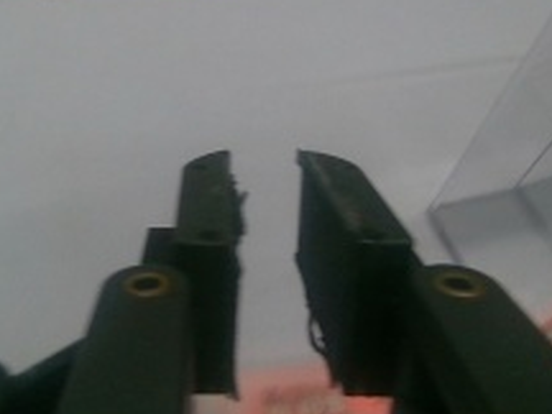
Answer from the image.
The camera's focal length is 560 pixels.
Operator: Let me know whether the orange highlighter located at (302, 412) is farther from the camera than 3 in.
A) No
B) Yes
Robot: B
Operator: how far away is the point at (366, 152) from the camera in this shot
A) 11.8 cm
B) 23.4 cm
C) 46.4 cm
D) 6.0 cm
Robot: B
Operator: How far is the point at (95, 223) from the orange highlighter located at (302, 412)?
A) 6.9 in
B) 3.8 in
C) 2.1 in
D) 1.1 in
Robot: B
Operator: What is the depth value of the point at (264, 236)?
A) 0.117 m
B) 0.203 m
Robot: B
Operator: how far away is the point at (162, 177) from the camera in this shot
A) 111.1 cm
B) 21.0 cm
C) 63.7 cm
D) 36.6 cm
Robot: B
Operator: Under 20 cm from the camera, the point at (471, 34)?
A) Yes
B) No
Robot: B
